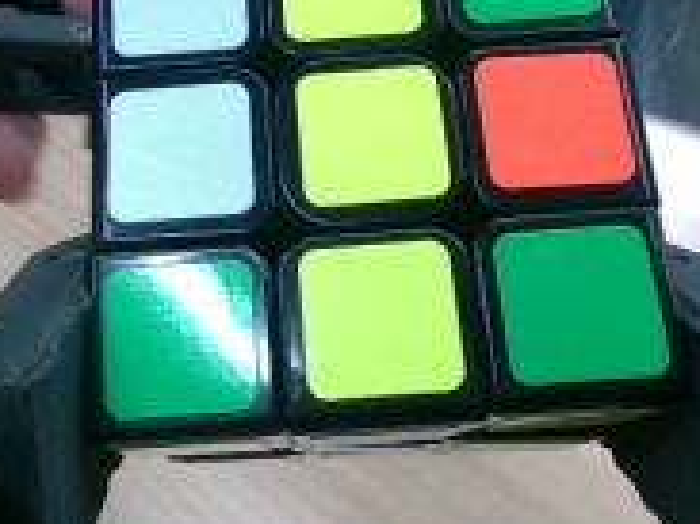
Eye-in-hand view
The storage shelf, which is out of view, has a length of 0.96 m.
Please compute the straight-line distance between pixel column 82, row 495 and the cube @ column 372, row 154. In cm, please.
4.5
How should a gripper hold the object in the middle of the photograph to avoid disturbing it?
Grip opposite sides evenly, without twisting.
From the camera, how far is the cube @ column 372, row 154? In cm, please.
8.7
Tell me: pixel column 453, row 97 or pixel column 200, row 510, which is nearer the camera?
pixel column 453, row 97
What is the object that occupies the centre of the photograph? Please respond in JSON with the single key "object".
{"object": "puzzle cube"}
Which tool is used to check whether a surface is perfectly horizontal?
A spirit level.
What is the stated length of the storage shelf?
The storage shelf is 0.96 m long.
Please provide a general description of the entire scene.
A black-framed puzzle cube with pale blue, yellow-green, green and red-orange stickers fills most of the view, with dark gripper fingers on either side of it. Behind it is a pale surface resembling wood, and part of what appears to be a fingertip is visible at the left edge.
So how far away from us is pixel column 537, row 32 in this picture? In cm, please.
9.2
